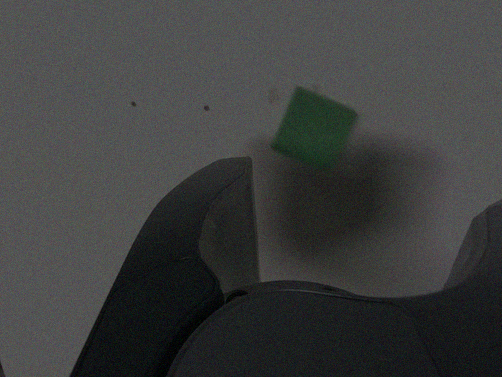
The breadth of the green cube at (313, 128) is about 4 centimetres.
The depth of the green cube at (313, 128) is 18 centimetres.
